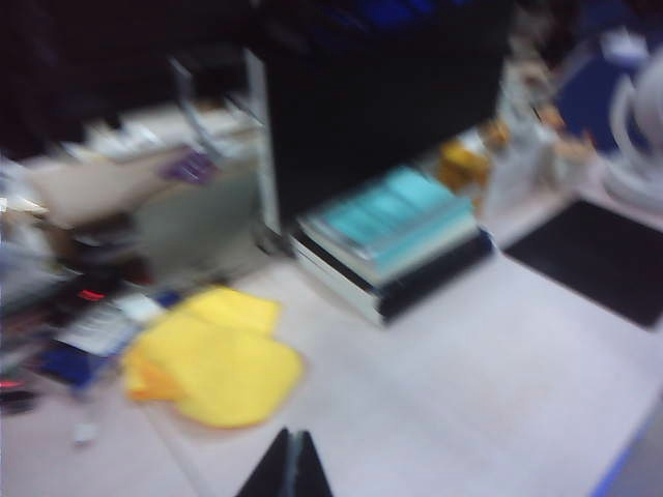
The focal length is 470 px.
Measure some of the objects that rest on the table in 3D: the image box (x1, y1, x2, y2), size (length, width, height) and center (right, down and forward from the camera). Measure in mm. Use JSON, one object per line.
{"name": "yellow cloth", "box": [122, 288, 302, 428], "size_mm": [217, 203, 63], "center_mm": [-139, 128, 642]}

